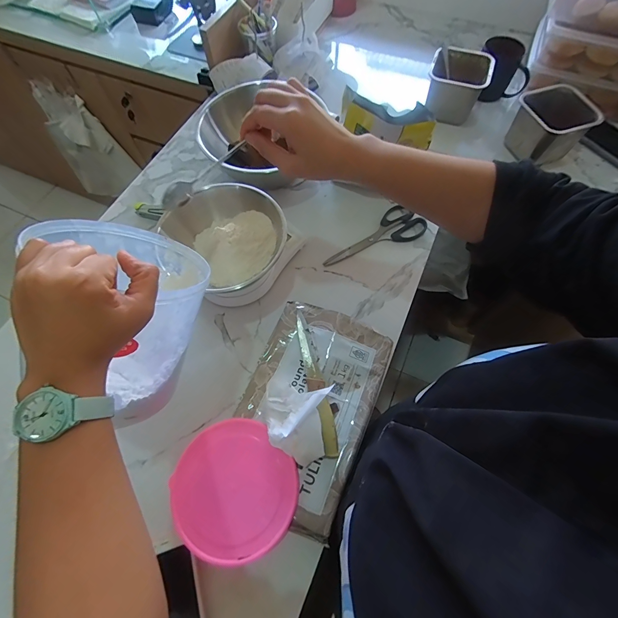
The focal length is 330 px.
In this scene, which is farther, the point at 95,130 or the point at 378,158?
the point at 95,130

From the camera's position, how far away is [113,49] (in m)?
0.907

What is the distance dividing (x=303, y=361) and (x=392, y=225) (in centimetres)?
29.8

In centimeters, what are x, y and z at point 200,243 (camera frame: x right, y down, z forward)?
(-17.7, -10.7, 53.5)

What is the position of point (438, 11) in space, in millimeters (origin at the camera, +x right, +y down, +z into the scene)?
(347, -799, 882)

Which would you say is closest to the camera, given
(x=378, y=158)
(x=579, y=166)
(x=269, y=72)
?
(x=378, y=158)

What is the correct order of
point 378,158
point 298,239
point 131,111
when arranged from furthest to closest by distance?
point 131,111
point 298,239
point 378,158

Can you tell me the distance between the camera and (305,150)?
1.095ft

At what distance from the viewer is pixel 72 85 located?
98.9 cm

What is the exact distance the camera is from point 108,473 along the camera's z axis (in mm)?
232

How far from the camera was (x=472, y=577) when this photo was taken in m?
0.146

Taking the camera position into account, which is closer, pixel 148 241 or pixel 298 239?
pixel 148 241

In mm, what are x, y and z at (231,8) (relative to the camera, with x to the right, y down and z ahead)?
(-168, -652, 713)

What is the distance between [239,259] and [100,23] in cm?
88.9

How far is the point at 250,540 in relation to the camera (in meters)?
0.394

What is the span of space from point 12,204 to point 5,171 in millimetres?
257

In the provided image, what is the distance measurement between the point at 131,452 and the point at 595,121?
926 mm

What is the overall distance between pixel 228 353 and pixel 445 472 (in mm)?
389

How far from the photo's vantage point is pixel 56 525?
0.194 metres

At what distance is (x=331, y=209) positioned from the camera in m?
0.625

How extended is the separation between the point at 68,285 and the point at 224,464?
316mm

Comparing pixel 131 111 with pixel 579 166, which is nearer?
pixel 579 166

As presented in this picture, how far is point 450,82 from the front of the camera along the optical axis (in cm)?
64.1
